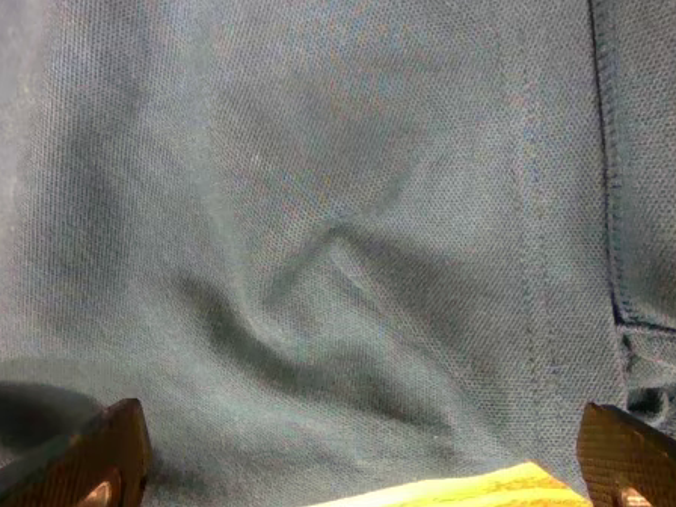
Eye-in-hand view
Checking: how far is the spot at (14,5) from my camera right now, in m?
0.157 meters
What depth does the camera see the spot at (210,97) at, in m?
0.148 meters
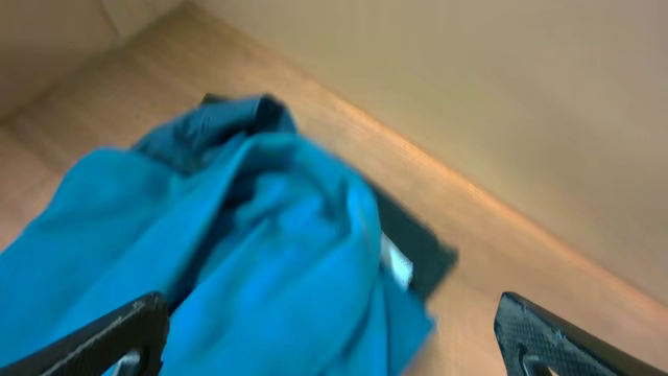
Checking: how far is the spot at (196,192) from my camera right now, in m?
0.222 meters
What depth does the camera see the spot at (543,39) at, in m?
0.219 meters
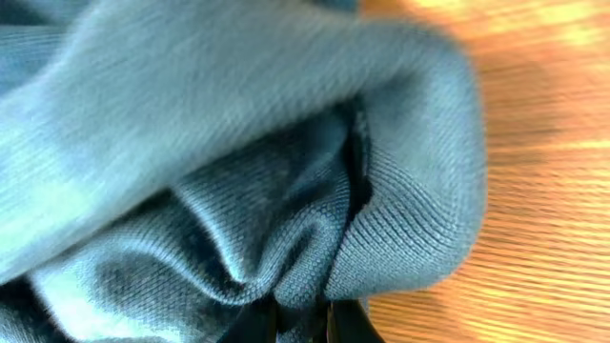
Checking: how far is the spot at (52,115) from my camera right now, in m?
0.085 meters
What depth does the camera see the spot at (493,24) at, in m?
0.074 meters
